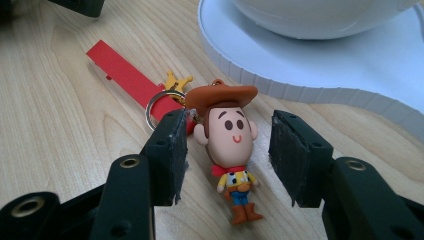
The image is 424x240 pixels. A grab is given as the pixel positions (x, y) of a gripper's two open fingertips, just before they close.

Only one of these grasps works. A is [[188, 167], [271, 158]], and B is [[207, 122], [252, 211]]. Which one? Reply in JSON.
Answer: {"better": "A", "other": "too_narrow"}

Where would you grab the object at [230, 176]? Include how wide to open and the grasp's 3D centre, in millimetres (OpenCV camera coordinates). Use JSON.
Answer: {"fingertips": [[176, 166], [278, 157]], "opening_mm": 55, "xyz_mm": [8, 23, 117]}

